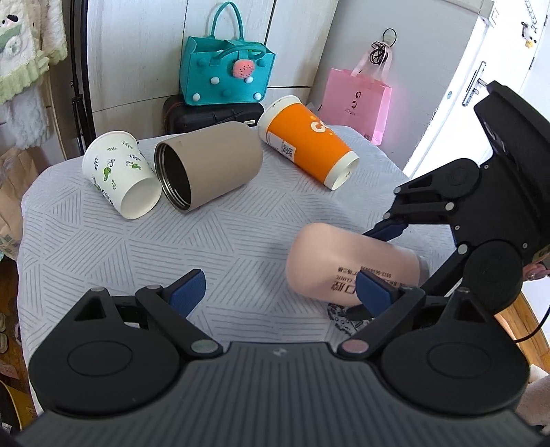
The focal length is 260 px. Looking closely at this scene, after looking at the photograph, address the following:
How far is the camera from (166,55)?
2.302ft

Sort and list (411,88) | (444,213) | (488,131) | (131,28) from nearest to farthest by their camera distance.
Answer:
1. (488,131)
2. (444,213)
3. (131,28)
4. (411,88)

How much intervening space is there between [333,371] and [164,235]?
22.4 centimetres

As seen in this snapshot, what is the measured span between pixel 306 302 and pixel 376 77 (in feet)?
3.147

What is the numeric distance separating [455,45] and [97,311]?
3.346 feet

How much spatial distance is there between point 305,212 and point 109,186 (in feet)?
0.716

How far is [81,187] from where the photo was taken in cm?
24.0

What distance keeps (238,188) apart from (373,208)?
18.7cm

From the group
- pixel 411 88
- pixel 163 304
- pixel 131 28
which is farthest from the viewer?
pixel 411 88

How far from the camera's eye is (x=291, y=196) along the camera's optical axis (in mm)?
319

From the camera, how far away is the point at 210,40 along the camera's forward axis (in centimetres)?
69.4

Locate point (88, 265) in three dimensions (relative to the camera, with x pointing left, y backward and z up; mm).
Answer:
(176, -186, -49)

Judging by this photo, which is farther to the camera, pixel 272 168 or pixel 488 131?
pixel 272 168

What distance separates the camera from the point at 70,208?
217 millimetres

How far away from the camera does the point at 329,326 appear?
0.208 m

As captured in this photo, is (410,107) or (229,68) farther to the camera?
(410,107)

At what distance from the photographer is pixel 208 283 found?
0.213 metres

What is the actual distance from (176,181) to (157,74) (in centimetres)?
73.0

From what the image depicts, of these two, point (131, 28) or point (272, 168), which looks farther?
point (131, 28)

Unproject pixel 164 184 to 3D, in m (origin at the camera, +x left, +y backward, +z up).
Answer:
(0.123, -0.257, 0.030)

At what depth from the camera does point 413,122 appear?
0.820 metres

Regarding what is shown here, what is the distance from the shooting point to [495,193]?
0.134 meters

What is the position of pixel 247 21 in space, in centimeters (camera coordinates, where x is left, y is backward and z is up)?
(11.7, -76.4, 71.8)
